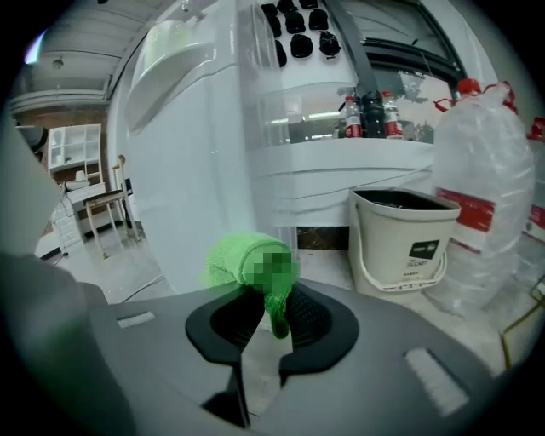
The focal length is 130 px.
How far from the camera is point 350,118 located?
38.8cm

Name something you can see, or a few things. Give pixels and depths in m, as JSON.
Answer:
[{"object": "cloth", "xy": [248, 259], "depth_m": 0.084}]

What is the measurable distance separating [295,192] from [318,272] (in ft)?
0.871

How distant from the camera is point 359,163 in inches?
12.99

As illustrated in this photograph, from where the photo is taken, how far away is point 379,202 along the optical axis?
32.5 centimetres

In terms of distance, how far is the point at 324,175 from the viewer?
0.377 metres

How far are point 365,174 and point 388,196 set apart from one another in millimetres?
99

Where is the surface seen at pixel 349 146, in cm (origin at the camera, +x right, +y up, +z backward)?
(22.5, 21.0, -32.6)

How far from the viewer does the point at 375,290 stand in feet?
0.591

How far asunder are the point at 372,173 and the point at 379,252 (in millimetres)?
267

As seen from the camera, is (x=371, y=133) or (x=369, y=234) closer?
(x=369, y=234)

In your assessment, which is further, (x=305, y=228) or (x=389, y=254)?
(x=305, y=228)

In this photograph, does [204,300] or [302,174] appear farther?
[302,174]

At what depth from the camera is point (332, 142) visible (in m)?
0.340

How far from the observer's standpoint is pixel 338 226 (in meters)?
0.408

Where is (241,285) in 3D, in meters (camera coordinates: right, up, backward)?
(-0.024, -0.051, -0.084)

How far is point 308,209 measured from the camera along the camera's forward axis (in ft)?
1.400

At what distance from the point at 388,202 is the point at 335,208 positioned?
0.557 feet
